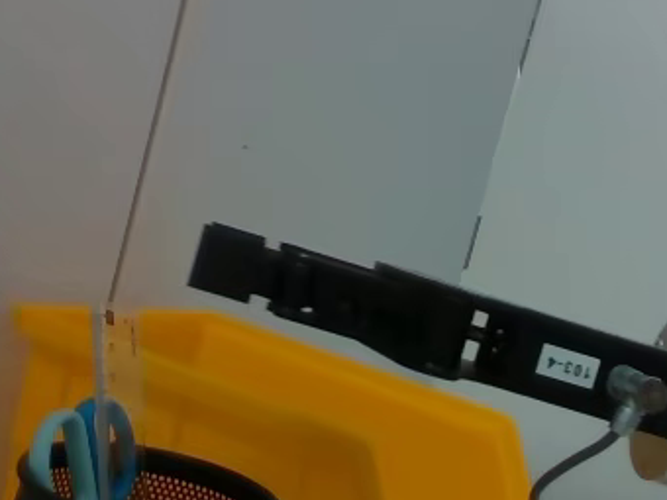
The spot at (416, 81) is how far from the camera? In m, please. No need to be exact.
0.79
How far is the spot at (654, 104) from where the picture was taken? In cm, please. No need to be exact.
90
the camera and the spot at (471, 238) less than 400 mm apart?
No
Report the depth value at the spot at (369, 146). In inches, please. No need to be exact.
30
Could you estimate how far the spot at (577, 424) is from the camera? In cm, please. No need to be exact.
92
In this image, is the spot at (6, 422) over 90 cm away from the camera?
No
